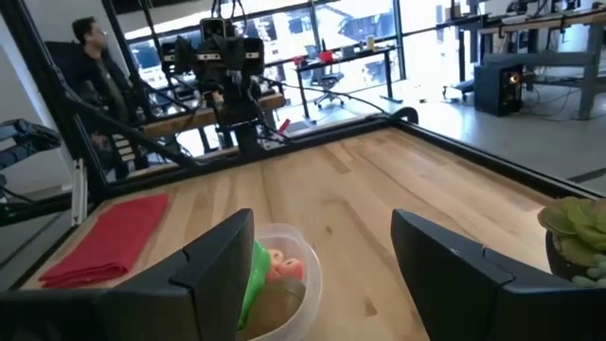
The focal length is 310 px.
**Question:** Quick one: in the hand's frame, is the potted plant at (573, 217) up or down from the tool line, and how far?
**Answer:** down by 2.4 in

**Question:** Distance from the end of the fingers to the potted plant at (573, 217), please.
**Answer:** approx. 9.3 in

